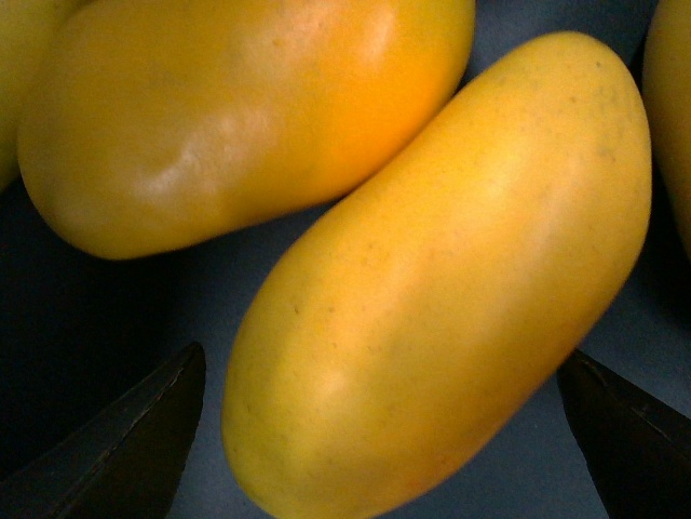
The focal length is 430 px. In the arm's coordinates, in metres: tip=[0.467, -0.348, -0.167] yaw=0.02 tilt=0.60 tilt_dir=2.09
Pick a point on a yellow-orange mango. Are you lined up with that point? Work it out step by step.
Yellow-orange mango: at (444, 292)
Where the gripper would land if lowered straight down: (379, 361)
Error right in the picture ≈ 0.016 m
Error up in the picture ≈ 0.018 m
Picture right, in the arm's axes = (cos(yaw), sin(yaw)) = (cos(0.02), sin(0.02)) = (1.000, 0.020)
Picture up, in the arm's axes = (-sin(yaw), cos(yaw)) = (-0.020, 1.000)
Move = error right · picture right + error up · picture up = 0.016 · (1.000, 0.020) + 0.018 · (-0.020, 1.000) = (0.016, 0.018) m
New position = tip + move = (0.467, -0.348) + (0.016, 0.018) = (0.483, -0.330) m
Distance to move = √(0.016² + 0.018²) = 0.024 m
Lined up (within 0.02 m)? 0.024 ≥ 0.02, so no
